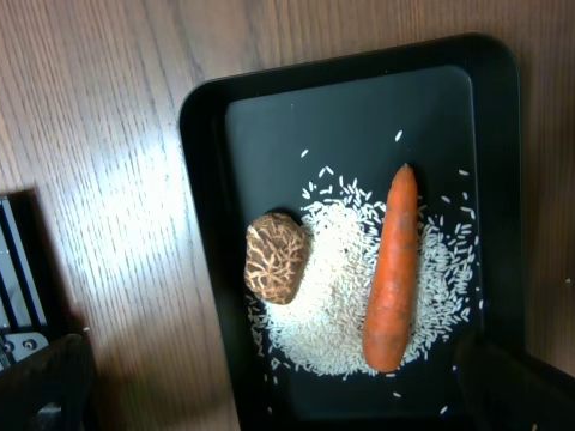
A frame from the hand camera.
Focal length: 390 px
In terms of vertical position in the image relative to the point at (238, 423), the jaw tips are further up.
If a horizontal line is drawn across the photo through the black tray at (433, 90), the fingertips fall below it.
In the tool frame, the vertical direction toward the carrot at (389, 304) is down.
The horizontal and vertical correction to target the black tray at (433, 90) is 0.098 m right and 0.037 m up.
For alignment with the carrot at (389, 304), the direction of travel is right.
